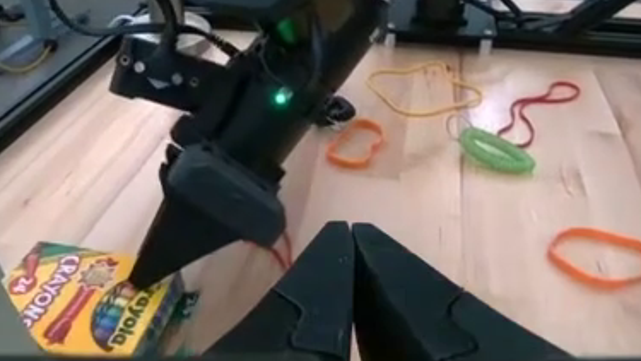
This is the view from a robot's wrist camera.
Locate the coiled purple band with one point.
I can't spot any coiled purple band.

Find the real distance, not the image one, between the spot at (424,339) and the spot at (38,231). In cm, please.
roughly 39.1cm

